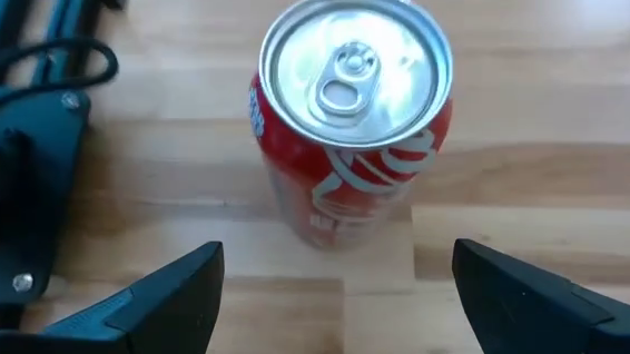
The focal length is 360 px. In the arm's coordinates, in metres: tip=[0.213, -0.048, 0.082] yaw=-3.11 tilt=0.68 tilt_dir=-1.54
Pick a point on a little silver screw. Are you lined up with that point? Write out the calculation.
Little silver screw: at (21, 284)
Where the gripper would land if it went straight down: (326, 288)
Gap right in the image ≈ -0.155 m
Gap up in the image ≈ 0.000 m
Image right, in the arm's axes = (cos(yaw), sin(yaw)) = (cos(-3.11), sin(-3.11)) = (-1.000, -0.032)
Image up, in the arm's axes = (-sin(yaw), cos(yaw)) = (0.032, -1.000)
Move = gap right · image right + gap up · image up = -0.155 · (-1.000, -0.032) + 0.000 · (0.032, -1.000) = (0.155, 0.005) m
Target = tip + move = (0.213, -0.048) + (0.155, 0.005) = (0.368, -0.043) m
Distance to move = √(0.155² + 0.005²) = 0.155 m
Lined up (within 0.02 m)? 0.155 ≥ 0.02, so no
